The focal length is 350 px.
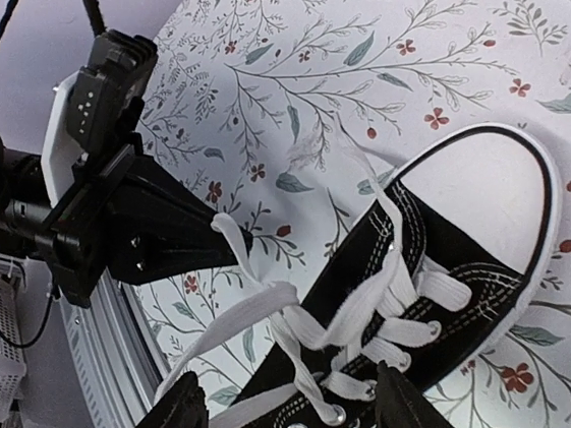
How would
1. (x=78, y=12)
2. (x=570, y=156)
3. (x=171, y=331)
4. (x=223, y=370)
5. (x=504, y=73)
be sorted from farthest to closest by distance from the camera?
1. (x=78, y=12)
2. (x=171, y=331)
3. (x=223, y=370)
4. (x=504, y=73)
5. (x=570, y=156)

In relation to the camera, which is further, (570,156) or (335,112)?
(335,112)

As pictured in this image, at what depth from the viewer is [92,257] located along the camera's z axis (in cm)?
15.4

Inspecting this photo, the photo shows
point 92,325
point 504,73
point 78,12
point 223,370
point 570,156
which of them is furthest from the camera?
point 78,12

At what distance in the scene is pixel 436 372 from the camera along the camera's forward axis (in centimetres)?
12.4

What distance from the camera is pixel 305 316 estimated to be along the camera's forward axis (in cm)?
14.7

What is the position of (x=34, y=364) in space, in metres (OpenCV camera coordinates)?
(-0.447, 0.270, 0.465)

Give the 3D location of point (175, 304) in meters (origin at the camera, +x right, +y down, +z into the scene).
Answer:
(-0.091, 0.076, 0.273)

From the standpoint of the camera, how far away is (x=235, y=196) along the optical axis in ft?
0.864

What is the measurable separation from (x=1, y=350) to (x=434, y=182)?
72.1cm

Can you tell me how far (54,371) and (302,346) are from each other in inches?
18.54

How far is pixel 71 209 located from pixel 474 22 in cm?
26.2

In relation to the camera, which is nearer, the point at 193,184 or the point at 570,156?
the point at 570,156

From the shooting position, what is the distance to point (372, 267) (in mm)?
152

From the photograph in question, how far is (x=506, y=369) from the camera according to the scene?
129 millimetres

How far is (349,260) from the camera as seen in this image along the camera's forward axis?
16.5 cm

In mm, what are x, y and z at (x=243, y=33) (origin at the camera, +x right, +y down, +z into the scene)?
(-43, -188, 325)

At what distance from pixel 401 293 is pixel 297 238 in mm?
101

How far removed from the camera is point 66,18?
429mm

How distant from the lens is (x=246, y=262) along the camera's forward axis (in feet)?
0.593

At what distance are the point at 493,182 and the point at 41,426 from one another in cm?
69.1

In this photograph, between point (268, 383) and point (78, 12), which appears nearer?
point (268, 383)

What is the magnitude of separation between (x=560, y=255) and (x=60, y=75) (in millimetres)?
685
